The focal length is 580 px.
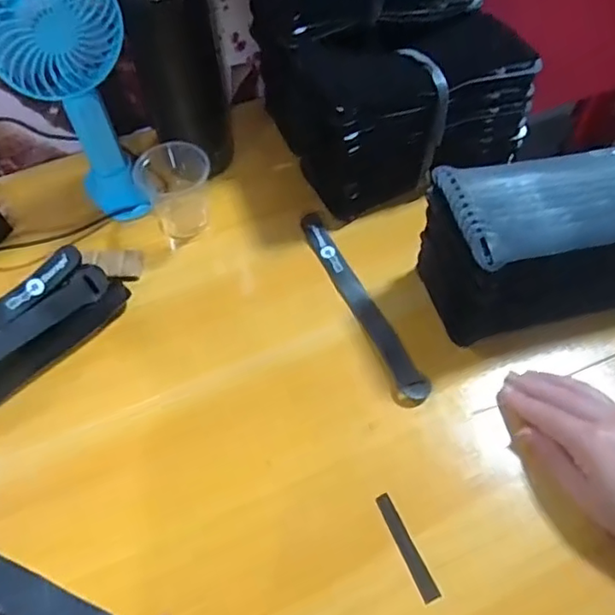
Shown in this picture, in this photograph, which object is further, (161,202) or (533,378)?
(161,202)

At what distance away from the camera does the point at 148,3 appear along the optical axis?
467mm

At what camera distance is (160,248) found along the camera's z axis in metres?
0.542

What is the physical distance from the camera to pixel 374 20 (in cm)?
54.5

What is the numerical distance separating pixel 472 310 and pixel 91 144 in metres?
0.368

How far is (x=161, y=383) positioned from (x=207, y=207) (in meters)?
0.182

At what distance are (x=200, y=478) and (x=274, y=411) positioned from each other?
0.072m

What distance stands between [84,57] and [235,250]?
20.2 cm

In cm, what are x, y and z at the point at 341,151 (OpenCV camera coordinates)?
(2.9, -13.5, 50.0)

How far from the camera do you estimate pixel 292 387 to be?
44.5cm

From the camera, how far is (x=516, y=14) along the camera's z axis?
1.538 meters

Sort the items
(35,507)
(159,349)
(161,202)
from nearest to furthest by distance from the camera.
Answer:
(35,507) → (159,349) → (161,202)

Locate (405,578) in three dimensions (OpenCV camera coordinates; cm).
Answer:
(6.4, 17.7, 37.8)

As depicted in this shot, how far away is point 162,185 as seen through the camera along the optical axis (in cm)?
59.2

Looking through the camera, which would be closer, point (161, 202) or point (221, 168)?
point (161, 202)

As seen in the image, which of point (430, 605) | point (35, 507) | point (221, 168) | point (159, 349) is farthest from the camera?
point (221, 168)

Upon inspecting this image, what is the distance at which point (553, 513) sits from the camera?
1.287 feet

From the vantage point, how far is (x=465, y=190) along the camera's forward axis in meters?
0.415

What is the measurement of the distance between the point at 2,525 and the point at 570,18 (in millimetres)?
1574

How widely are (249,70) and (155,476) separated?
463 mm

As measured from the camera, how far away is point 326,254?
52.9cm

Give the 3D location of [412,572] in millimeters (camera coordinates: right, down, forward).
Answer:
(69, 174, 380)

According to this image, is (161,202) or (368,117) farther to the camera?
(161,202)
